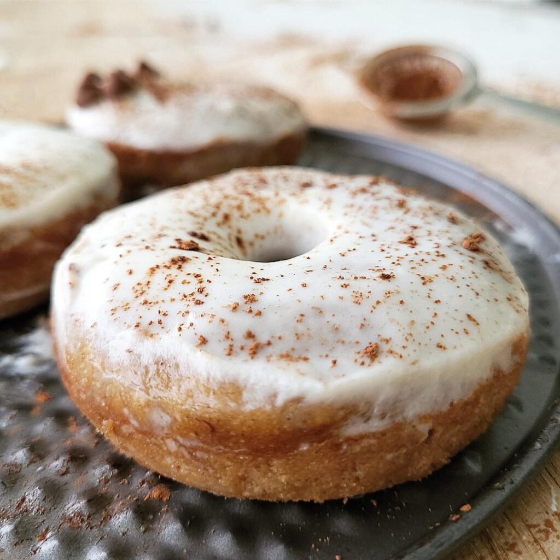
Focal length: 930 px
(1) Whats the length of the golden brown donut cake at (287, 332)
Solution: Best guess, 0.076 meters.
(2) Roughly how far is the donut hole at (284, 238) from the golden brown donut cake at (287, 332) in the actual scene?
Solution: It's about 0.037 meters.
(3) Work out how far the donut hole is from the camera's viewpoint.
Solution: Around 0.179 meters.
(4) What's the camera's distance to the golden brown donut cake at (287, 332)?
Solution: Its depth is about 0.145 meters.
